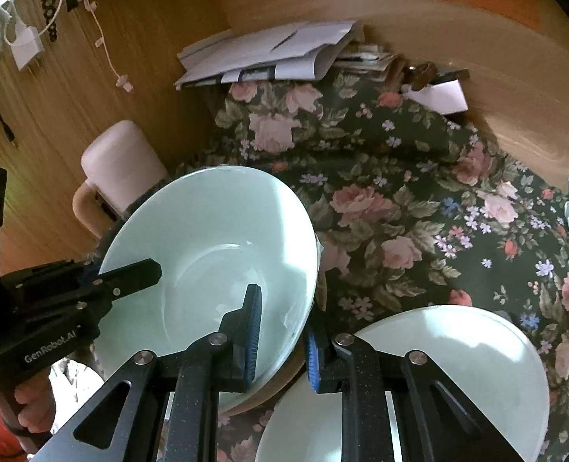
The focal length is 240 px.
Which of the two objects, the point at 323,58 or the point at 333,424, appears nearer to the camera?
the point at 333,424

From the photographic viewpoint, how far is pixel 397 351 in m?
0.117

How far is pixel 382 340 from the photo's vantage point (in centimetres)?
11.9

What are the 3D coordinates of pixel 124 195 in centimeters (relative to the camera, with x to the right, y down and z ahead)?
(-16.8, -3.9, 21.3)

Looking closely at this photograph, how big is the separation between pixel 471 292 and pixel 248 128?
0.270 meters

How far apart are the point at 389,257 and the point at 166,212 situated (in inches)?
6.84

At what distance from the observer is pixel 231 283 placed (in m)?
0.154

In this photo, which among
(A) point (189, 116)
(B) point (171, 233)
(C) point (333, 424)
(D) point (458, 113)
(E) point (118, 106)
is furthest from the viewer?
(A) point (189, 116)

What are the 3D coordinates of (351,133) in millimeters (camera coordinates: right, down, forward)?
(64, -94, 213)

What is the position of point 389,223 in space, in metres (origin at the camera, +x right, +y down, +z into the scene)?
(0.094, -0.007, 0.202)

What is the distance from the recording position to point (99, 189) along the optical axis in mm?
203

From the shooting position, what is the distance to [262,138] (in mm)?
252

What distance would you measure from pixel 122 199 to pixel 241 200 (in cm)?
16.1

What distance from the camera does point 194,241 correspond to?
0.546 ft

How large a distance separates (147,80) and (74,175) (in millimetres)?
151

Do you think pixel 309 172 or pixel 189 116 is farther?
pixel 189 116

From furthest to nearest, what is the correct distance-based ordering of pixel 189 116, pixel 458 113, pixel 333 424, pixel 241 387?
pixel 189 116 > pixel 458 113 > pixel 333 424 > pixel 241 387

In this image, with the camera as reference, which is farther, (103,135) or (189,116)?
(189,116)

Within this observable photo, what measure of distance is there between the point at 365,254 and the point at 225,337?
5.70 inches

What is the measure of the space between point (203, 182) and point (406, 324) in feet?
0.502

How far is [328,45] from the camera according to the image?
159mm

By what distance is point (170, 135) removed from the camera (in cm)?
28.6

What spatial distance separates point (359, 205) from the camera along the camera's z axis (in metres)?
0.223
